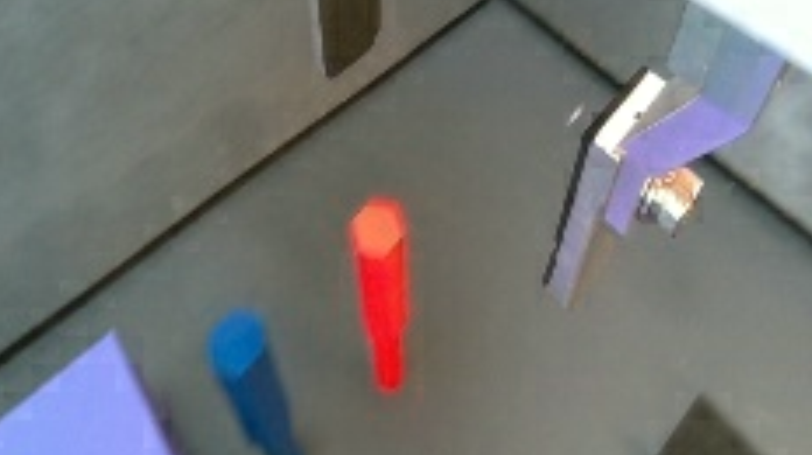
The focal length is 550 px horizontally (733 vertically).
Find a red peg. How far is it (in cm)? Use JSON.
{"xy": [379, 236], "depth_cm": 22.7}
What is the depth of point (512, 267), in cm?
34.3
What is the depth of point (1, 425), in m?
0.24
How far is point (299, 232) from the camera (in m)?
0.36
